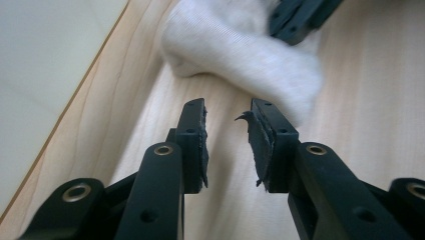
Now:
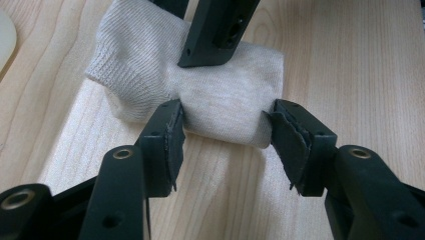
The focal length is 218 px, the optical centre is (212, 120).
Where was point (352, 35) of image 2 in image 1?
[401, 18]
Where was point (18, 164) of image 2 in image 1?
[131, 88]
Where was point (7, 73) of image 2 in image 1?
[120, 21]
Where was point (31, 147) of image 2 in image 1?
[140, 77]
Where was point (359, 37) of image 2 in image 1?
[407, 20]
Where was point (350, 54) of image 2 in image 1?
[398, 33]
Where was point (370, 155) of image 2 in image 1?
on the gripper
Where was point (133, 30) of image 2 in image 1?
out of view
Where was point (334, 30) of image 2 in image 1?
[385, 13]
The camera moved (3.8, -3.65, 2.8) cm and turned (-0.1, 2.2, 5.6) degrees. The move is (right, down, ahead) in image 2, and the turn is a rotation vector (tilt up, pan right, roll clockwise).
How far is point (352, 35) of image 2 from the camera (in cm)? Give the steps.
Same point in image 1: (401, 18)
Lens distortion: small
Corrected for the turn = (401, 18) rotated by (0.1, -2.2, -5.6) degrees = (377, 4)
Shift in y = 4 - 35 = -31 px
Pixels from centre = 4 - 120 = -116 px
Depth = (focal length × move down - pixels from centre × move ahead) / shift = (218 × (-3.65) - (-116) × 2.8) / (-31) = (-795.7 - (-324.8)) / (-31) = -470.9 / (-31) = 15.2 cm
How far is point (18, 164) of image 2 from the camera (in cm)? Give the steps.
Same point in image 1: (131, 88)
Lens distortion: small
Corrected for the turn = (131, 88) rotated by (0.1, -2.2, -5.6) degrees = (119, 96)
Shift in x = 119 - 18 = 101 px
Pixels from centre = 119 - 212 = -93 px
Depth = (focal length × move right - pixels from centre × move ahead) / shift = (218 × 3.8 - (-93) × 2.8) / 101 = (828.4 - (-260.4)) / 101 = 1088.8 / 101 = 10.8 cm
